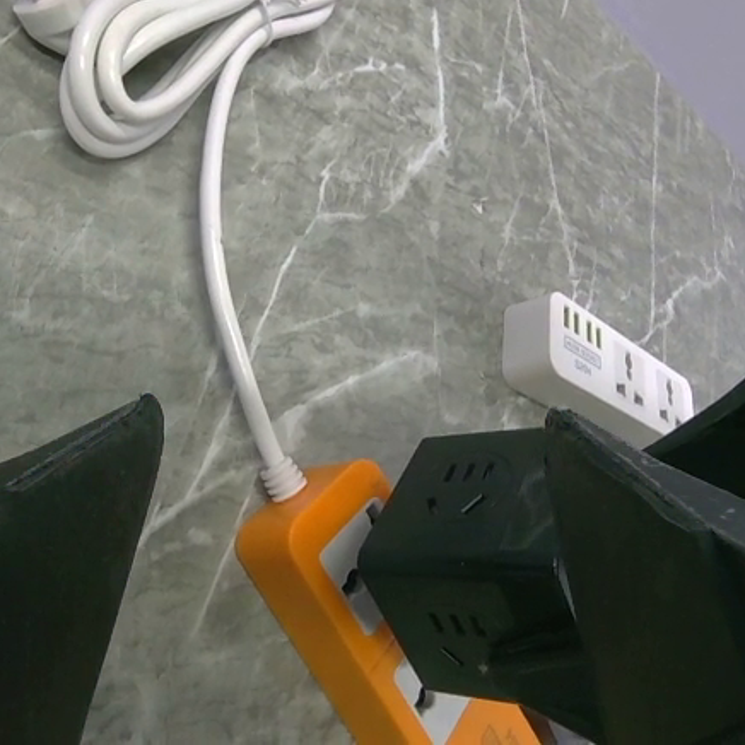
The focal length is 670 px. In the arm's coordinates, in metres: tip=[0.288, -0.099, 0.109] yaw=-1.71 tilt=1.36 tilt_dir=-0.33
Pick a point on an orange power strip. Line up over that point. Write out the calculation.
Orange power strip: at (354, 658)
Going straight down, the gripper lands at: (154, 479)
Gap right in the image ≈ 0.064 m
Gap up in the image ≈ -0.053 m
Image right, in the arm's axes = (cos(yaw), sin(yaw)) = (cos(-1.71), sin(-1.71)) = (-0.139, -0.990)
Image up, in the arm's axes = (-sin(yaw), cos(yaw)) = (0.990, -0.139)
Move = gap right × image right + gap up × image up = 0.064 × (-0.139, -0.990) + (-0.053) × (0.990, -0.139) = (-0.061, -0.056) m
Target = tip + move = (0.288, -0.099) + (-0.061, -0.056) = (0.227, -0.155) m
Distance to move = √((-0.061)² + (-0.056)²) = 0.083 m
Lined up before the move (within 0.02 m)? 0.083 ≥ 0.02, so no
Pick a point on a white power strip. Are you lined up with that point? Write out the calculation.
White power strip: at (563, 359)
Going straight down, the gripper lands at: (154, 479)
Gap right in the image ≈ 0.191 m
Gap up in the image ≈ 0.084 m
Image right, in the arm's axes = (cos(yaw), sin(yaw)) = (cos(-1.71), sin(-1.71)) = (-0.139, -0.990)
Image up, in the arm's axes = (-sin(yaw), cos(yaw)) = (0.990, -0.139)
Move = gap right × image right + gap up × image up = 0.191 × (-0.139, -0.990) + 0.084 × (0.990, -0.139) = (0.057, -0.201) m
Target = tip + move = (0.288, -0.099) + (0.057, -0.201) = (0.345, -0.300) m
Distance to move = √(0.057² + (-0.201)²) = 0.209 m
Lined up (within 0.02 m)? 0.209 ≥ 0.02, so no
